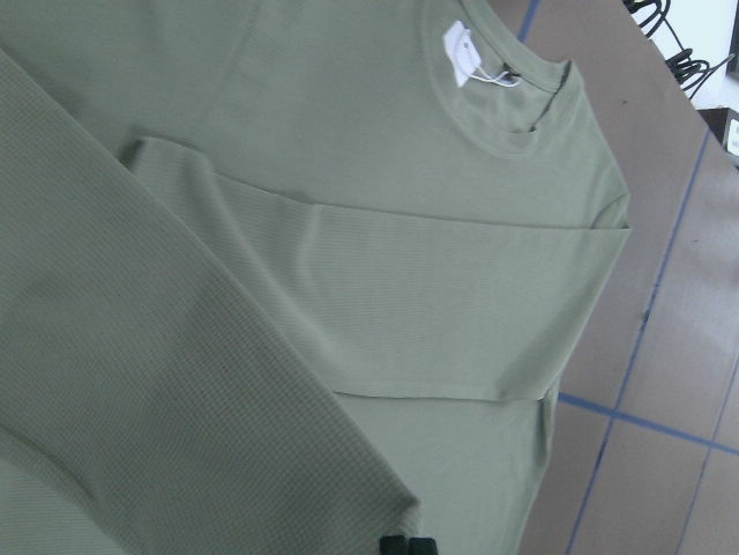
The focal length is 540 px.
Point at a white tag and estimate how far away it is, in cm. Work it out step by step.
Pixel: (463, 54)
Endpoints: (452, 25), (469, 73)
Size in the image = sqrt((469 - 452)^2 + (73 - 25)^2) = 51 px
Physical size ≈ 3.9 cm
Depth = focal length * physical size / size in the image = 540 * 3.9 / 51 = 41.3 cm
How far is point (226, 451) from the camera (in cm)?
19.4
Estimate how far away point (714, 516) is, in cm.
103.2
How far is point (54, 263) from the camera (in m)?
0.22
